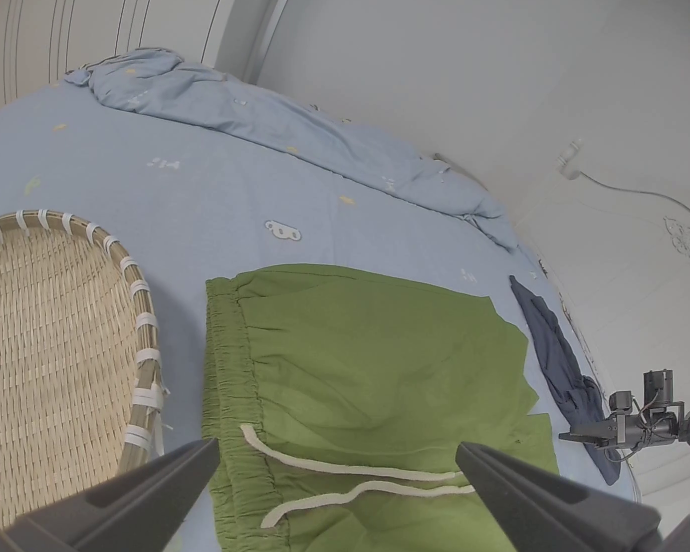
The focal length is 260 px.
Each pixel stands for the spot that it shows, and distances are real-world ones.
The estimated distance from the spot at (333, 266) to the spot at (568, 329) is 91.2 cm.
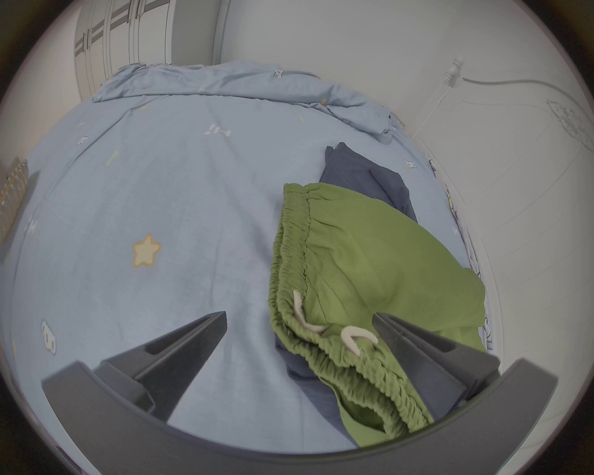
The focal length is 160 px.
The estimated distance from the spot at (186, 168) to the spot at (222, 376) is 24.8 cm.
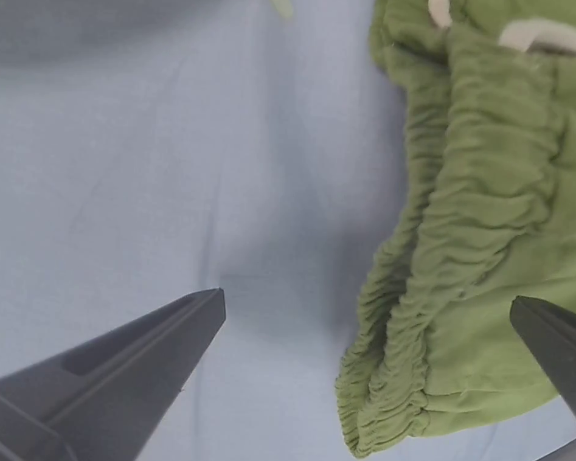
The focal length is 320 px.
The estimated distance from the spot at (179, 407) to the spot at (106, 107) is 11.6 cm.
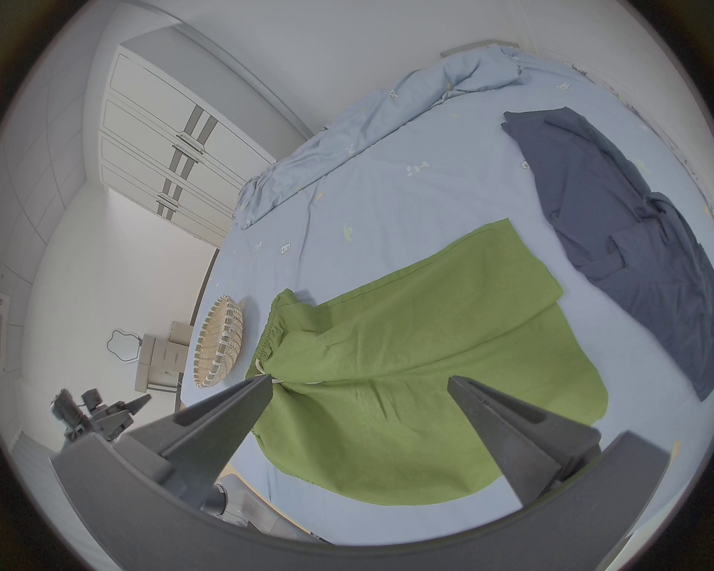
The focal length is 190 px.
The estimated distance from the spot at (280, 395) to the spot at (244, 345) is 27.0 cm.
